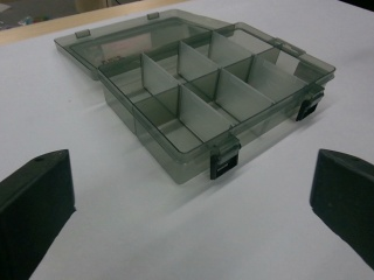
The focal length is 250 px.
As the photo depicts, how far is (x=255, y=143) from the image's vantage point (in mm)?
234

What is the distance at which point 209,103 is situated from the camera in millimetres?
265

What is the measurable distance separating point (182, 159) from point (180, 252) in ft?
0.20

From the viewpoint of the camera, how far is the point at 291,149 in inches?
9.22

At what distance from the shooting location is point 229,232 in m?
0.18

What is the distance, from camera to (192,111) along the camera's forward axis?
226 mm

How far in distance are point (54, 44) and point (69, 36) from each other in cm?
2.4

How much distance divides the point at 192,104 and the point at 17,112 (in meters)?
0.17

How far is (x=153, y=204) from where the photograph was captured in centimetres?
18.6

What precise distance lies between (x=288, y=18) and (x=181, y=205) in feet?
1.32

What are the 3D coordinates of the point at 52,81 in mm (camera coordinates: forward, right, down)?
(279, -154, -67)

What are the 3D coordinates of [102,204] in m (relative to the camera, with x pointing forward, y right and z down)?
(0.183, -0.062, 0.048)

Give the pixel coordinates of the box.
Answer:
(199,87)

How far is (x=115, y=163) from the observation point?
20.9cm

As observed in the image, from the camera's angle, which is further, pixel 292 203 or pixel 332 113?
pixel 332 113

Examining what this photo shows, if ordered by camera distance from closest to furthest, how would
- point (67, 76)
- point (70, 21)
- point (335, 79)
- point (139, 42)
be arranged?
point (67, 76)
point (335, 79)
point (139, 42)
point (70, 21)

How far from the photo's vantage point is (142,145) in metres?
0.23

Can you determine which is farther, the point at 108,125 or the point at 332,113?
the point at 332,113
